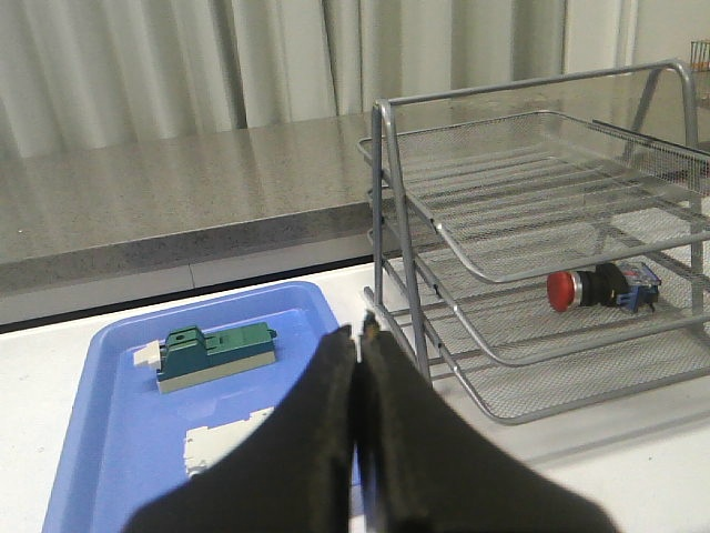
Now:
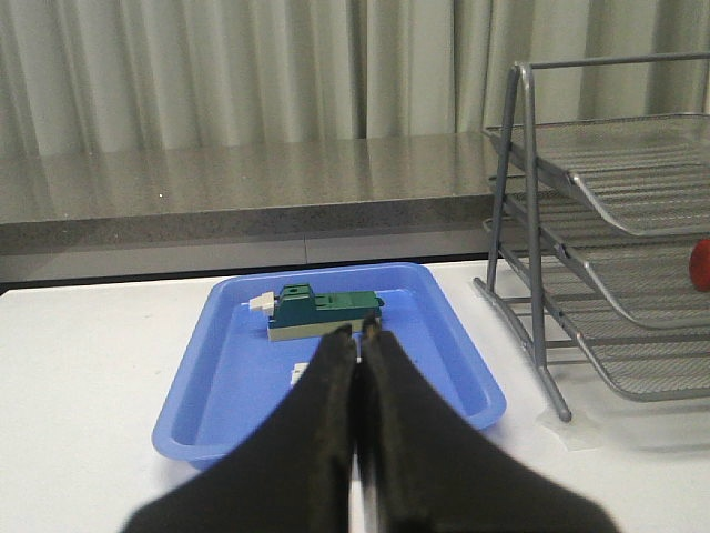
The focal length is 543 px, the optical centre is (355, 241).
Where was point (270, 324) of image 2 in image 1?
[158, 377]
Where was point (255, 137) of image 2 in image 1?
[126, 135]
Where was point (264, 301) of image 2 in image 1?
[149, 354]
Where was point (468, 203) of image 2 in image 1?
[352, 211]
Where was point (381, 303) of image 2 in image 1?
[273, 335]
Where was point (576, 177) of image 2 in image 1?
[439, 225]
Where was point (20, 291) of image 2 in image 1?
out of view
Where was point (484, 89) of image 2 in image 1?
[361, 69]
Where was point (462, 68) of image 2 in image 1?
[337, 49]
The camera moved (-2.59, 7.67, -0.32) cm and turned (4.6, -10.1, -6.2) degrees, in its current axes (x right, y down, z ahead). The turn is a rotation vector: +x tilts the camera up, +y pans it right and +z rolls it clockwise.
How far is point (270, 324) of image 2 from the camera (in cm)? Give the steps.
Match in image 1: (158, 377)
Lens distortion: small
Without the rotation = (158, 377) rotated by (-4.6, 10.1, 6.2) degrees = (242, 400)
Disparity in y = 400 - 324 = 76 px
Pixels from centre = 400 - 241 = 159 px
Depth = (focal length * move down - pixels from centre * move ahead) / disparity = (543 * 7.67 - 159 * (-0.32)) / 76 = (4164.81 - (-50.88)) / 76 = 4215.69 / 76 = 55.5 cm
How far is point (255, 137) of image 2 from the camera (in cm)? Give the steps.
Match in image 1: (126, 135)
Lens distortion: small
Without the rotation = (126, 135) rotated by (-4.6, 10.1, 6.2) degrees = (243, 167)
Disparity in y = 167 - 137 = 30 px
Pixels from centre = 167 - 241 = -74 px
Depth = (focal length * move down - pixels from centre * move ahead) / disparity = (543 * 7.67 - (-74) * (-0.32)) / 30 = (4164.81 - 23.68) / 30 = 4141.13 / 30 = 138.0 cm
